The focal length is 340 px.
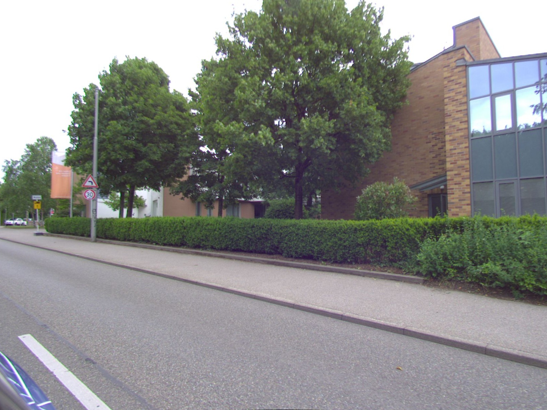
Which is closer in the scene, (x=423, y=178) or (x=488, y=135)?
(x=488, y=135)

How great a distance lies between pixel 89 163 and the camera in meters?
21.7

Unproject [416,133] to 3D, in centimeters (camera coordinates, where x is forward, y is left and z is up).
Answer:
(1503, -641, 311)

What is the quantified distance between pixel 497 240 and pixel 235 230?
26.6 feet

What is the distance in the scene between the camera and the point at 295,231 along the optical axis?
10.5m

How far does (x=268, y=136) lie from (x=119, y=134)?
1380cm

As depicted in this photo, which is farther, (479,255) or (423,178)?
(423,178)

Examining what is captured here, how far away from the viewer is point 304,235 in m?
10.2

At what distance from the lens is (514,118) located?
11.0 m

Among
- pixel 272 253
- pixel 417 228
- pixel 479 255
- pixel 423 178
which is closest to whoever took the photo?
pixel 479 255

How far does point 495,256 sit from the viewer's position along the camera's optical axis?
274 inches

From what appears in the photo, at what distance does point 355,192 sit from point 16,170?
4580 cm

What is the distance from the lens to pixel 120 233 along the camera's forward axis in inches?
744

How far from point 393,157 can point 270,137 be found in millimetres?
7477

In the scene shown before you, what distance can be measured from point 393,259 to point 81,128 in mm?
20717

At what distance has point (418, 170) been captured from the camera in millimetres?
14879

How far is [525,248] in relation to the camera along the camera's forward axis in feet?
20.8

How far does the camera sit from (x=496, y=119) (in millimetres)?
11369

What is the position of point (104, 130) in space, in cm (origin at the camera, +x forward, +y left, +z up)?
(2114, 1022, 439)

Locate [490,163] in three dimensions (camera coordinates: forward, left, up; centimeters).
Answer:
(1144, -746, 139)

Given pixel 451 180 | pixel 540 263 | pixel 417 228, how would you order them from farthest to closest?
pixel 451 180, pixel 417 228, pixel 540 263

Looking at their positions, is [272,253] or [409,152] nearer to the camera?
[272,253]

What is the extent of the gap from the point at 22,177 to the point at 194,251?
3958cm
